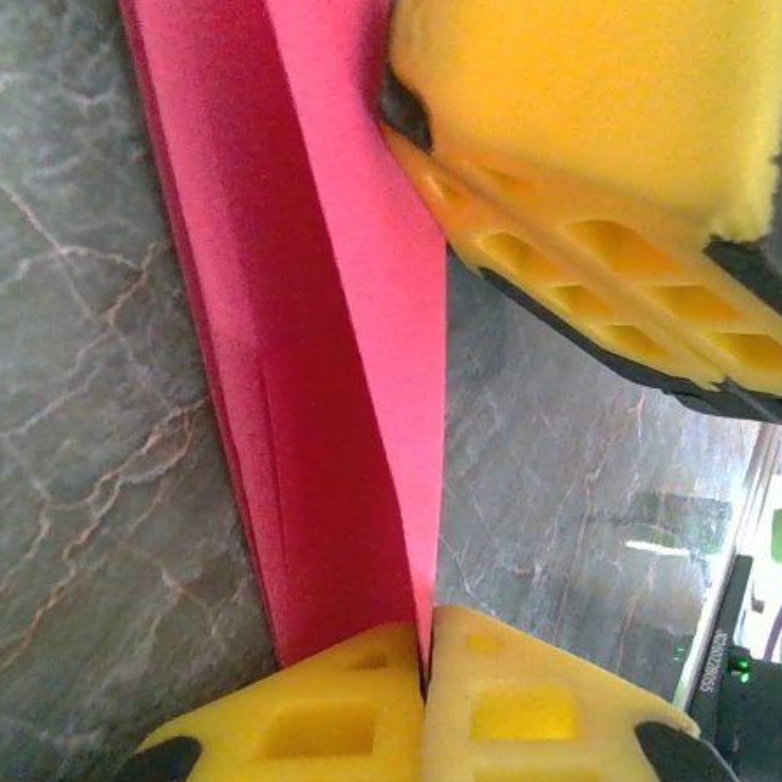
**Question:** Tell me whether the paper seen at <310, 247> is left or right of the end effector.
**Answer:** Confirmed: left.

